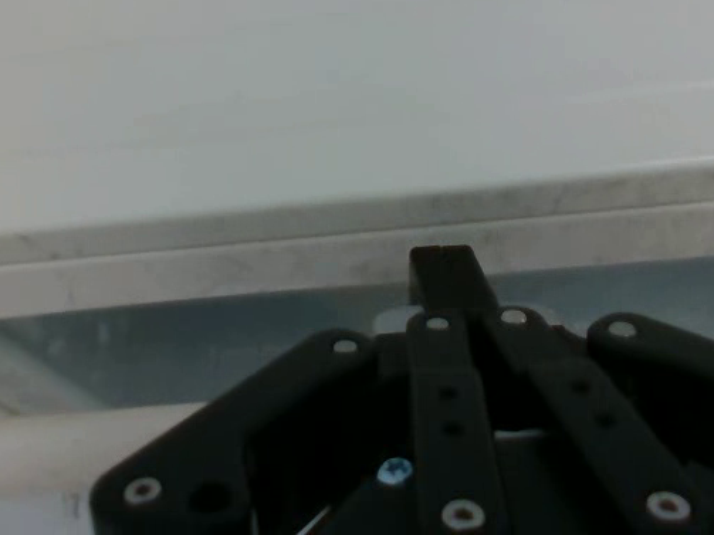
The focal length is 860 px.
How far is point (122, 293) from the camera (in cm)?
22.9
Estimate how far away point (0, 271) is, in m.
0.218
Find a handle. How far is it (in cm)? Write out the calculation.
Pixel: (3, 457)
Opposite edges: (29, 418), (34, 491)
Size in the image = sqrt((34 - 29)^2 + (491 - 418)^2) = 73 px
Physical size: about 1.6 cm
Depth = focal length * physical size / size in the image = 860 * 1.6 / 73 = 18.8 cm
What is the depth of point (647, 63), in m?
0.198
